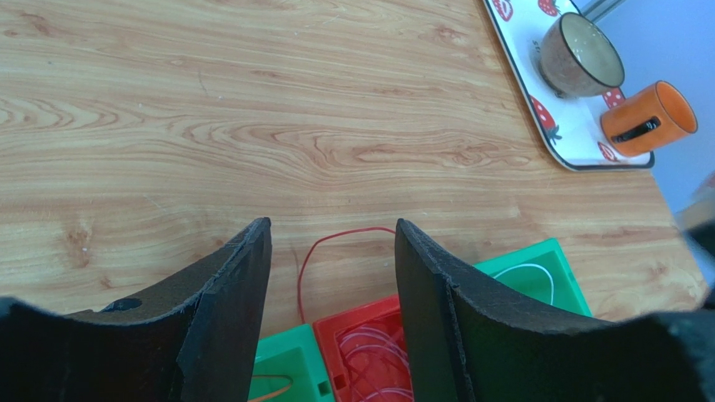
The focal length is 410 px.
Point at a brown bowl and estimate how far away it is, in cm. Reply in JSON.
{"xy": [580, 61], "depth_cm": 54.5}
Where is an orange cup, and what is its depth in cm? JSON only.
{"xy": [652, 121], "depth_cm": 55.3}
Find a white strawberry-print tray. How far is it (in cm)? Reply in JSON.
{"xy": [525, 5], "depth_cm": 68.1}
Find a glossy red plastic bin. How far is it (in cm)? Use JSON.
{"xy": [371, 372], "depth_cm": 31.2}
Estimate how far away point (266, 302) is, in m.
0.304
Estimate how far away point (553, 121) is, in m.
0.572
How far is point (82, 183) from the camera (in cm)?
28.1
